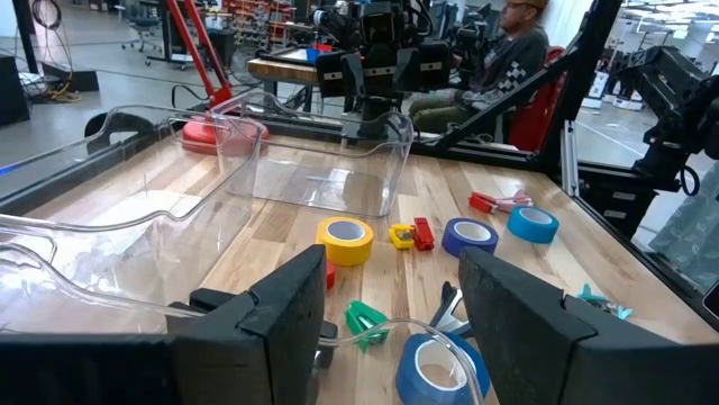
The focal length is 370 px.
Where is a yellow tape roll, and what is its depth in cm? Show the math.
Location: (345, 235)
Opposite edges: (317, 237), (370, 245)
Span in the image = √((370 - 317)² + (245 - 237)²) = 54 px
Actual span ≈ 5.4 cm
Depth = focal length × actual span / span in the image = 370 × 5.4 / 54 = 37.0 cm
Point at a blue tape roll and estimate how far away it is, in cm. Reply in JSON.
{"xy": [533, 224], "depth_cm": 44.8}
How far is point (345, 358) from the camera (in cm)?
26.6
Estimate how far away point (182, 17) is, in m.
0.575
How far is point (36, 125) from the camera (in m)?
2.546
